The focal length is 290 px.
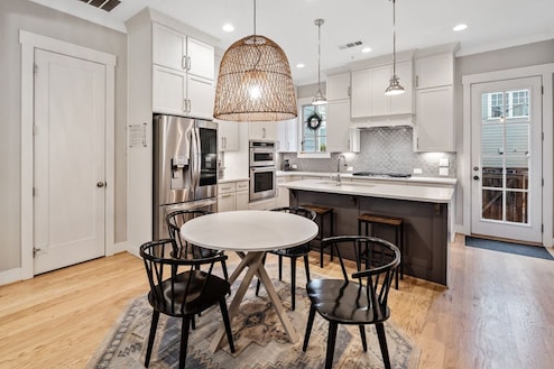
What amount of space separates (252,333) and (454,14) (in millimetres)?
3962

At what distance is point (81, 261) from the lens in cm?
330

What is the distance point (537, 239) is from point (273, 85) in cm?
446

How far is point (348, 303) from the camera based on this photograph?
1672 millimetres

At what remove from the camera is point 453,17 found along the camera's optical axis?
3373 millimetres

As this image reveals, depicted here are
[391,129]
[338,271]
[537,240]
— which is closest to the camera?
[338,271]

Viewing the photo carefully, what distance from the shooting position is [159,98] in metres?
3.30

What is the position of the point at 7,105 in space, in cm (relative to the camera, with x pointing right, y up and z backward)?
(-263, 77, -263)

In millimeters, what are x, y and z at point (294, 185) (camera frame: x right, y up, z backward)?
(209, 1, -3685)

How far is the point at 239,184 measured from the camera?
474 cm

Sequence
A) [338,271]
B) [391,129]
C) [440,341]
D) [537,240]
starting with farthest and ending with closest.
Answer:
1. [391,129]
2. [537,240]
3. [338,271]
4. [440,341]

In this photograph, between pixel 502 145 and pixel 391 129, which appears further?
pixel 391 129

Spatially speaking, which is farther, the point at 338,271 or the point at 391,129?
the point at 391,129

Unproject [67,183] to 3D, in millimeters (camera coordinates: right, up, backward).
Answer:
(-2347, 22, -3106)

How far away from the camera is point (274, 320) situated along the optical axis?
2.25 meters

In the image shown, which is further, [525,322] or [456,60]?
[456,60]

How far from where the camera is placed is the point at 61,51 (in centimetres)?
291

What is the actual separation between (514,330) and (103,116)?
442 centimetres

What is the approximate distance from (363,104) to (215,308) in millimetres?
4052

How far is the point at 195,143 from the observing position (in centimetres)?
365

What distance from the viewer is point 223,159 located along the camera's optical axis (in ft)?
15.5

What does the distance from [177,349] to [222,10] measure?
331 cm

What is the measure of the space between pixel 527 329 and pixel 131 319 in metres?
2.97
